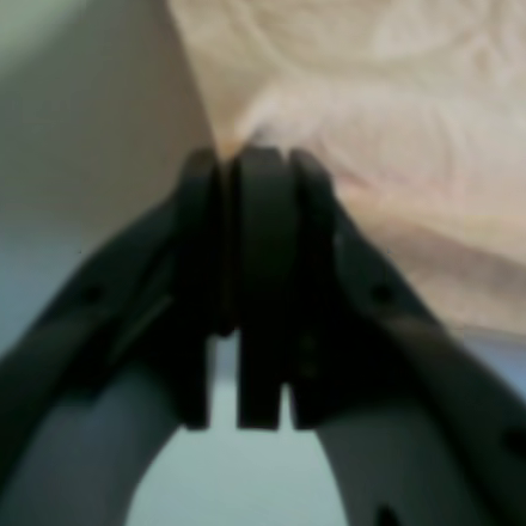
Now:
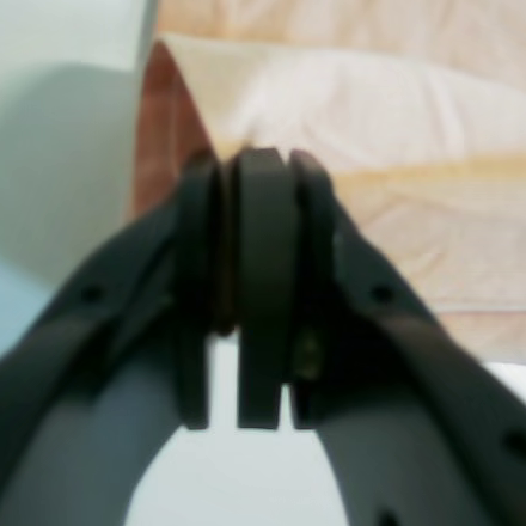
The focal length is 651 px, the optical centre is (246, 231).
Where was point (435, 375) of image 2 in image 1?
on the gripper
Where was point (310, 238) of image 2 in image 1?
on the gripper
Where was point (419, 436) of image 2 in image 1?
on the gripper
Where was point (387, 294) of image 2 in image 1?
on the gripper
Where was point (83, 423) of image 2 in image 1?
on the gripper
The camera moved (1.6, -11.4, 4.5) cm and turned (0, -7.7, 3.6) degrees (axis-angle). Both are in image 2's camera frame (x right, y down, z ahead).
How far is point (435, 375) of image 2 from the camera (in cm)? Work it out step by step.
Same point in image 1: it moves with the camera, so can't triangulate
Depth by eye ≈ 7.0 cm
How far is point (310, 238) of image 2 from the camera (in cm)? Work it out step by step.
Same point in image 1: it moves with the camera, so can't triangulate
Depth by eye ≈ 9.7 cm
